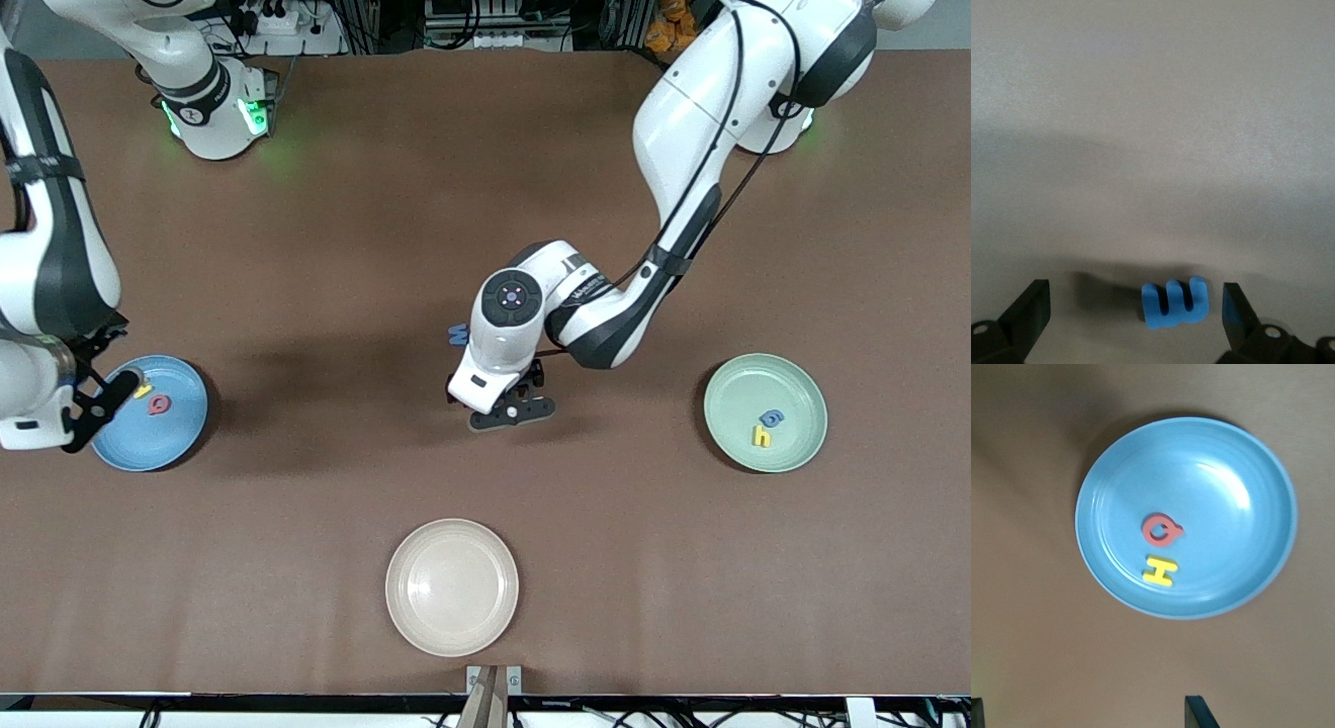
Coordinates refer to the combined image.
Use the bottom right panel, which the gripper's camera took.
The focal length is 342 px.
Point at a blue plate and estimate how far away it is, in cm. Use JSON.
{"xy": [1239, 462], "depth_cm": 28.6}
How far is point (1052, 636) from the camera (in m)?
0.448
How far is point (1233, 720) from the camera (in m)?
0.468
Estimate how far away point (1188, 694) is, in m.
0.456
